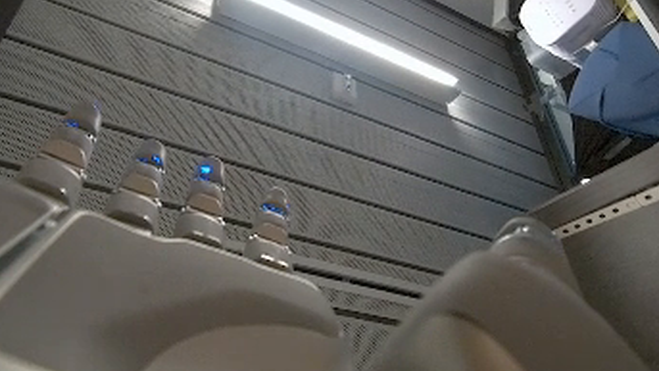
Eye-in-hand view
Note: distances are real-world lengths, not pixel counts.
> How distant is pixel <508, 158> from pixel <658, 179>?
0.85 meters
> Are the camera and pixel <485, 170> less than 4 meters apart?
yes
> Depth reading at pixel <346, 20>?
2.14 meters
